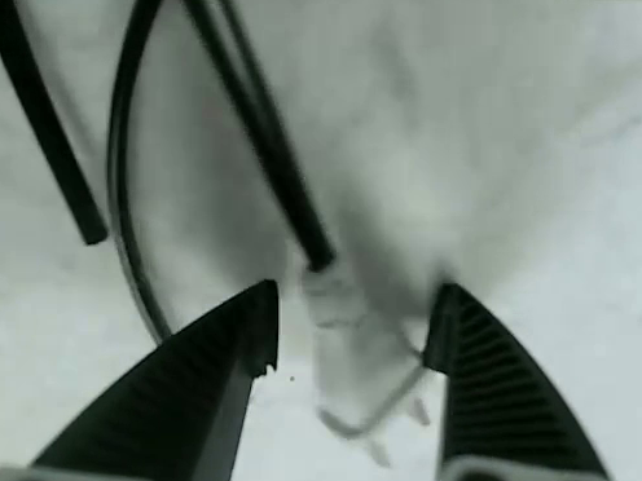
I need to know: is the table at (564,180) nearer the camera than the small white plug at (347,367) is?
Yes
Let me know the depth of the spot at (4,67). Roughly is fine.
~99mm
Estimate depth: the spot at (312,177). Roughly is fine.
~110mm
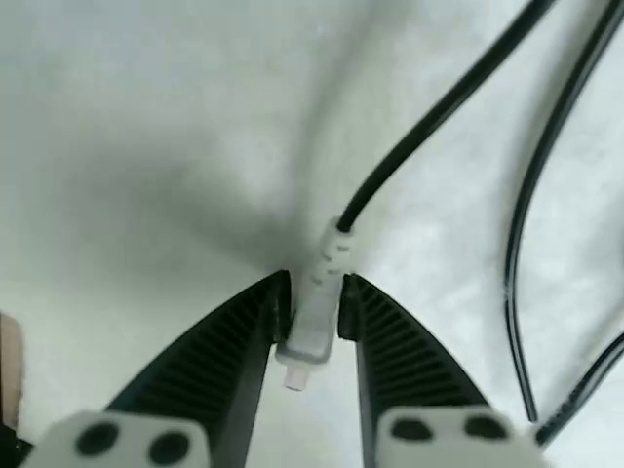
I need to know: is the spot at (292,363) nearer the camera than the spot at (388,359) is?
No
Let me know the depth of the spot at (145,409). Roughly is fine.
~82mm
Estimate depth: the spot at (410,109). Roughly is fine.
~107mm
